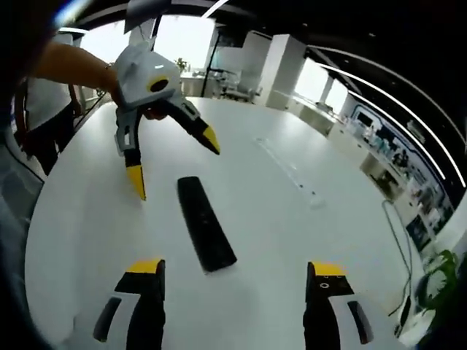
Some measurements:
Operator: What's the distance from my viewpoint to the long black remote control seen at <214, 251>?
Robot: approximately 16.8 centimeters
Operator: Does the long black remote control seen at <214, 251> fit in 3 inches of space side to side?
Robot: yes
